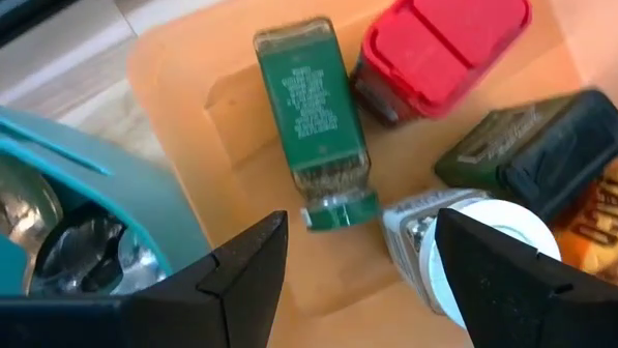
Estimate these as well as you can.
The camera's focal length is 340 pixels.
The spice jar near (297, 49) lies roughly 3.6 inches from the fingertips.
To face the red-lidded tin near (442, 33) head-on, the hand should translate 1.2 inches to the right and 2.3 inches up.
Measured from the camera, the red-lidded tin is 4.8 inches away.
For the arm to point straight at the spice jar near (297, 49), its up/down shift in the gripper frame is 2.1 inches up.
